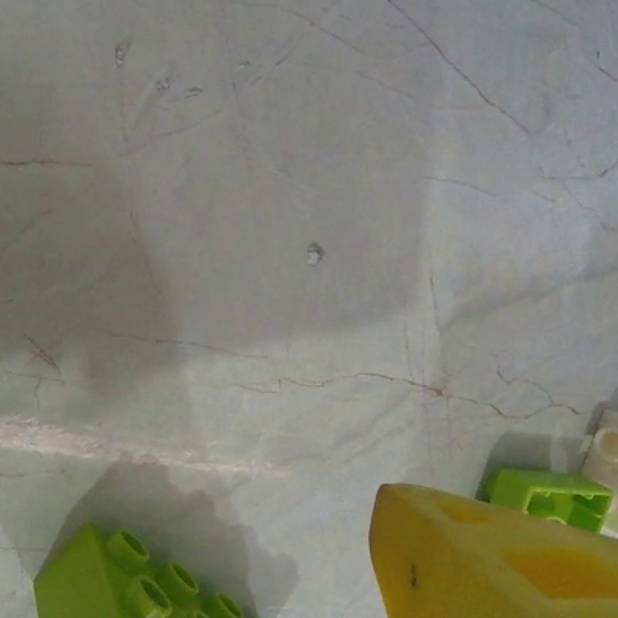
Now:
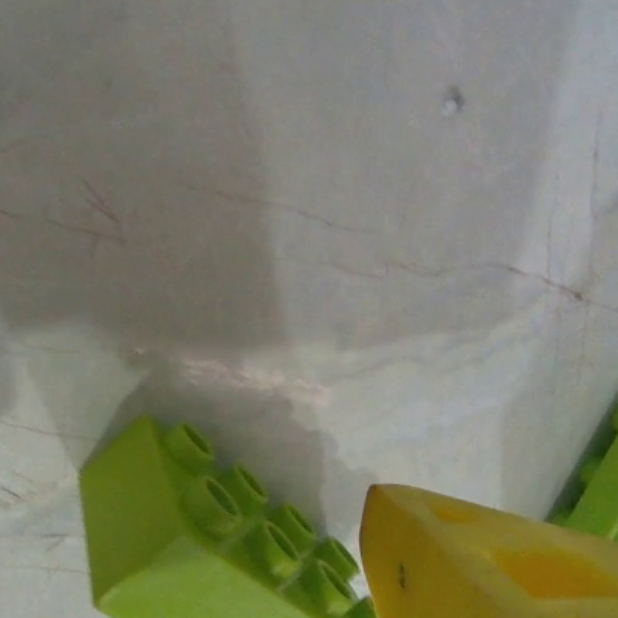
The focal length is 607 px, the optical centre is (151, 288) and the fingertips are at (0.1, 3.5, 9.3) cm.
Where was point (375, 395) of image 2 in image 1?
[284, 489]
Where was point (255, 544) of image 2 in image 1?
out of view
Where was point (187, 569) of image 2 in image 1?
out of view
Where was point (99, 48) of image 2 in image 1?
[34, 236]
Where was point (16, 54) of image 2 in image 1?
out of view
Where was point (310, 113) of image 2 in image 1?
[204, 271]
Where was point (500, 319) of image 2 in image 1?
[379, 416]
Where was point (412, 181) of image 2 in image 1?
[291, 315]
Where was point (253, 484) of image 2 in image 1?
[185, 578]
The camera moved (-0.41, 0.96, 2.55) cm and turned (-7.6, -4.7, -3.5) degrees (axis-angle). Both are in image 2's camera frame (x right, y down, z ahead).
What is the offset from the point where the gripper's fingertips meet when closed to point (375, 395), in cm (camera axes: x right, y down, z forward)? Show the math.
Match in image 1: (284, 489)
Lens distortion: small
Corrected for the turn = (284, 489) rotated by (7.6, 4.7, 3.5) degrees = (322, 415)
Disparity in x = 322 - 375 = -53 px
Pixels from centre = 322 - 151 = 171 px
Depth = (focal length * move right - pixels from centre * move ahead) / disparity = (607 * (-0.41) - 171 * 2.55) / (-53) = (-248.87 - 436.05) / (-53) = -684.92 / (-53) = 12.9 cm
Right of the camera = (x - centre x) * depth / focal length = (375 - 151) * 12.9 / 607 = 4.8 cm
Down from the camera = (y - centre y) * depth / focal length = (395 - 288) * 12.9 / 607 = 2.3 cm
From the fingertips = (right, down, depth) - fingertips = (4.8, 2.3, 12.9) - (0.1, 3.5, 9.3) = (4.7, -1.2, 3.6) cm
If I closed now, would that point be between the fingertips? no
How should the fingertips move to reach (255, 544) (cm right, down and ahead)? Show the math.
Match in image 1: out of view, so can't triangulate
Estimated depth ~ 10.0 cm
Right of the camera = (x - centre x) * depth / focal length = (255 - 151) * 10.0 / 607 = 1.7 cm
Down from the camera = (y - centre y) * depth / focal length = (544 - 288) * 10.0 / 607 = 4.2 cm
From the fingertips = (right, down, depth) - fingertips = (1.7, 4.2, 10.0) - (0.1, 3.5, 9.3) = (1.6, 0.7, 0.7) cm
If I closed now, would that point be between the fingertips? yes
